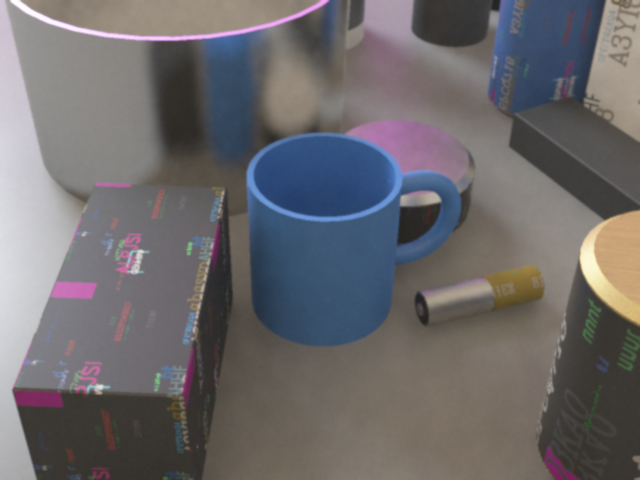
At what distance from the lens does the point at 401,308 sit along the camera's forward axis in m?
0.48

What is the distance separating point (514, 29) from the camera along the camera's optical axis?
0.59 metres

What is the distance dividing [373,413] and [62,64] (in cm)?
24.1

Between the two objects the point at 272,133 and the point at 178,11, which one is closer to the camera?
the point at 272,133

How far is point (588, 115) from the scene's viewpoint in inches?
23.04

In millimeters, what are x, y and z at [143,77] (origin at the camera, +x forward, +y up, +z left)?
(475, 83, 90)

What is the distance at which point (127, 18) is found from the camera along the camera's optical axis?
64.8 centimetres

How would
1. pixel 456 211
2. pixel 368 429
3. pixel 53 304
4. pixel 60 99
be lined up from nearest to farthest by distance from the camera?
1. pixel 53 304
2. pixel 368 429
3. pixel 456 211
4. pixel 60 99

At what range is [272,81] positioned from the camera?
497mm

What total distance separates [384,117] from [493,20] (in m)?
0.18

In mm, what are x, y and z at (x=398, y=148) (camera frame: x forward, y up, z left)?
(535, 52, -45)

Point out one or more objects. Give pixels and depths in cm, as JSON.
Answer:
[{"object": "box", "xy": [131, 339], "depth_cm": 36.0}, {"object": "mug", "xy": [332, 257], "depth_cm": 42.3}]

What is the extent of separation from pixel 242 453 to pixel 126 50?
0.21m

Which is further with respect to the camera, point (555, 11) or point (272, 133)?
point (555, 11)

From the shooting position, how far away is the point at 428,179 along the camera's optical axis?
45.5cm

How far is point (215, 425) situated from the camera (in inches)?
16.48

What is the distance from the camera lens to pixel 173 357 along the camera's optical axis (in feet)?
1.16

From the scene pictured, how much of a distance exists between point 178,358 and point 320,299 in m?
0.10
